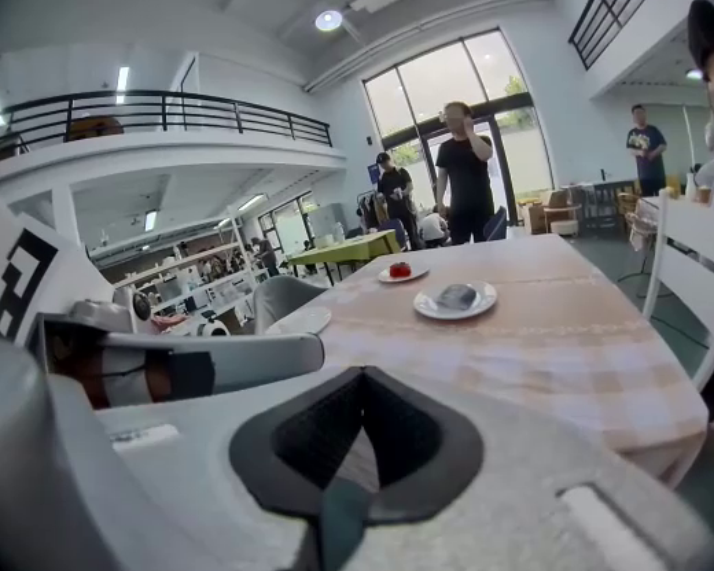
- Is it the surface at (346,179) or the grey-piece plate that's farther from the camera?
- The surface at (346,179)
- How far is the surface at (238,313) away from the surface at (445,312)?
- ~3.24 metres
